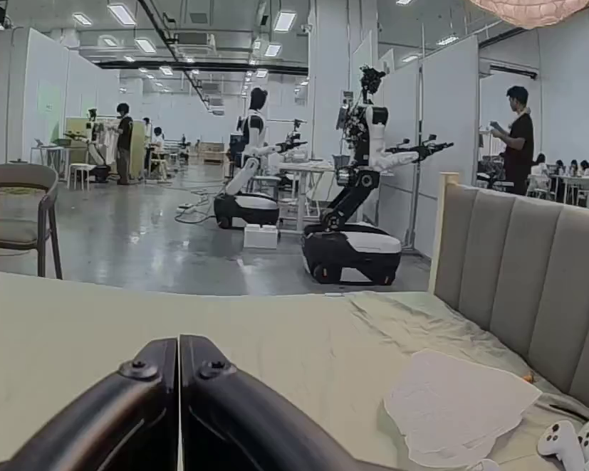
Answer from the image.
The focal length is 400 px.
Input: What's the range from the camera to the pale green sheet at (19, 343)?
Output: 70.1 centimeters.
Input: Please compare the spot at (298, 82) and the spot at (357, 145) and say which is nearer to the camera.
Output: The spot at (357, 145).
Input: Depth check: which is nearer the camera, the spot at (422, 373) or the spot at (133, 220)?
Output: The spot at (422, 373).
Input: Depth estimate for the white cloth at (455, 409), please.
Output: 60.9 centimeters.
Input: What is the distance between the camera and the spot at (11, 450)?
Output: 42.8 centimeters.
Input: Farther one, the spot at (38, 340) or the spot at (127, 159)?
Output: The spot at (127, 159).
Input: Give the 3D distance separating the pale green sheet at (19, 343) and the spot at (422, 373).
Output: 78.8 centimeters.
